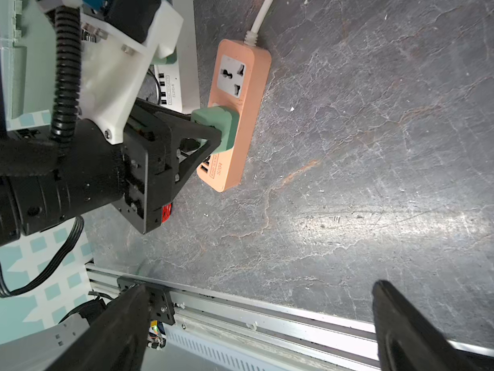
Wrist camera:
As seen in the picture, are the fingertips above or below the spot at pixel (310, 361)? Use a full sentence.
The fingertips appear above the spot at pixel (310, 361) in the picture.
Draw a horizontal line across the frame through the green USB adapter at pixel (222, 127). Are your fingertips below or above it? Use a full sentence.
The fingertips appear below the green USB adapter at pixel (222, 127) in the frame.
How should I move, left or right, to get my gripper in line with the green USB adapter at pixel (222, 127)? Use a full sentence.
Compared with the jaws, the green USB adapter at pixel (222, 127) is off to the left.
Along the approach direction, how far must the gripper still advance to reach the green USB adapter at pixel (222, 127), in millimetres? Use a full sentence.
In the gripper's forward direction, the gap from the tips to the green USB adapter at pixel (222, 127) measures 202 millimetres.
